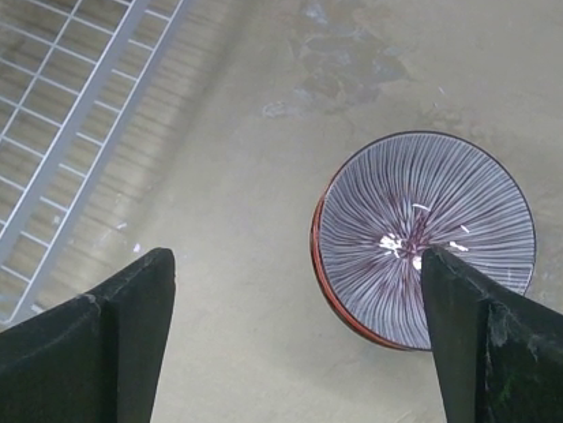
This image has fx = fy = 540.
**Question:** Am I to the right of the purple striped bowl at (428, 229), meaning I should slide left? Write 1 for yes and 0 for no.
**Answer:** 0

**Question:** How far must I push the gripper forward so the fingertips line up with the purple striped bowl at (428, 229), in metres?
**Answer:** Around 0.094 metres

